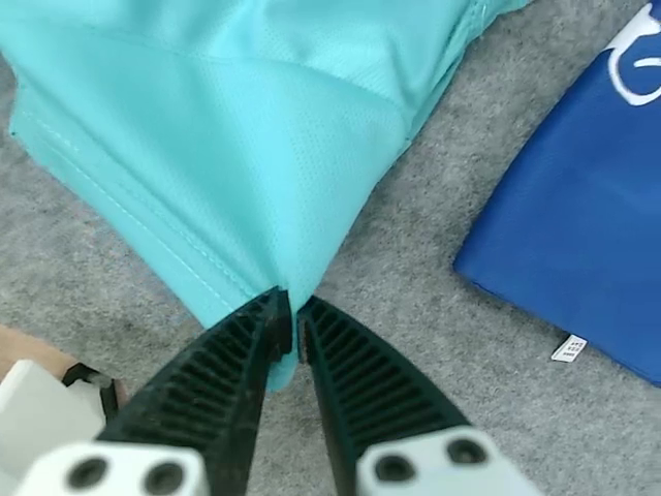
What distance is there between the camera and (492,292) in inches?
8.18

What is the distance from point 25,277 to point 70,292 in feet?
0.056

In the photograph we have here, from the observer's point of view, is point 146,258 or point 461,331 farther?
point 461,331

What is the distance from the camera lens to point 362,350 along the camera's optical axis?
109 millimetres

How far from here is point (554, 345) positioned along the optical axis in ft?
0.802

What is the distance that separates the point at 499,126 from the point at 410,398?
0.143m

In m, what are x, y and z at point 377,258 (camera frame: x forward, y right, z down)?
(0.208, 0.023, 0.007)

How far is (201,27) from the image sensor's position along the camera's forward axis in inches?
6.15

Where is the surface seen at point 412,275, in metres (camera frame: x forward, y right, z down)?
(0.214, 0.040, 0.015)

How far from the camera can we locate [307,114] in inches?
5.86

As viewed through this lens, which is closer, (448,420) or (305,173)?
(448,420)

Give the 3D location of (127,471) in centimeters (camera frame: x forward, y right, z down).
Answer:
(7.1, -3.0, 3.5)

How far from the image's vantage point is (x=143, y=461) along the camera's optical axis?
0.073 m

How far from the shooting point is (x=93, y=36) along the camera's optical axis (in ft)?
0.497

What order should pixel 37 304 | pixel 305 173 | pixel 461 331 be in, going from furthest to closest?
pixel 461 331 > pixel 37 304 > pixel 305 173

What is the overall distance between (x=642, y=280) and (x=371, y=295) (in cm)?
12.7

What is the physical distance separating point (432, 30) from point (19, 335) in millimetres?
196

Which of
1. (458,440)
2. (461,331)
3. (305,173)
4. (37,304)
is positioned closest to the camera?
(458,440)

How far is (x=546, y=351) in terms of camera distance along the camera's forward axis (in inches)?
9.65

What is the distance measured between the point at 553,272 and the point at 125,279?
7.15 inches

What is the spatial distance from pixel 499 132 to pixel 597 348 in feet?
0.403

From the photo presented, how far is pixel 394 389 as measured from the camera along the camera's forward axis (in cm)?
9.6
